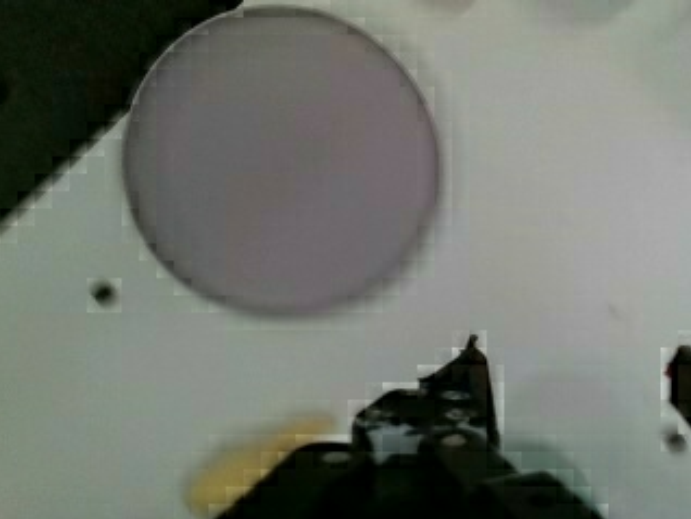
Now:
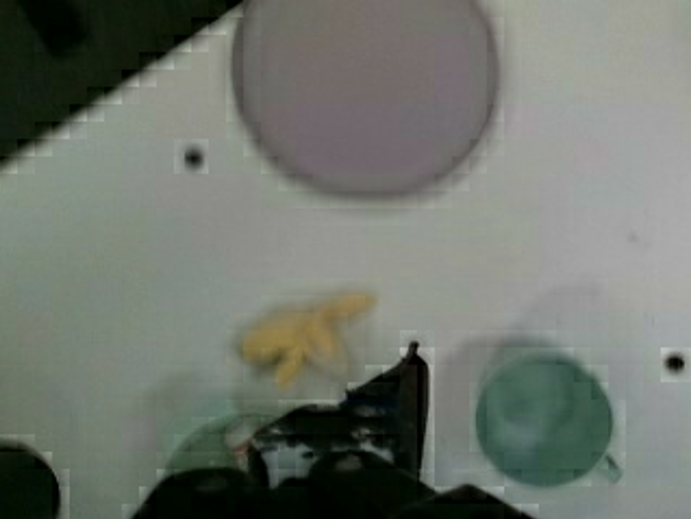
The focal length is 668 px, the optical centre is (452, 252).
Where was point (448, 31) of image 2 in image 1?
out of view
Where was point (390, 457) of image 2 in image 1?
on the gripper
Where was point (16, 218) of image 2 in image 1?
out of view
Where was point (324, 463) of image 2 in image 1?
on the gripper
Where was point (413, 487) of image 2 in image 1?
on the gripper
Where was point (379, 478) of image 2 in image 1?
on the gripper
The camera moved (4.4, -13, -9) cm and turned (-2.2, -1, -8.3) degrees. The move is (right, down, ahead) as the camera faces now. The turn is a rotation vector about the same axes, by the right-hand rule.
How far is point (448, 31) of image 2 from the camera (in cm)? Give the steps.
In image 1: out of view, so can't triangulate
Estimated depth ≈ 61.9 cm
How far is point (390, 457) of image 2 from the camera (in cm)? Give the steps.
In image 1: it moves with the camera, so can't triangulate
Estimated depth ≈ 10.9 cm
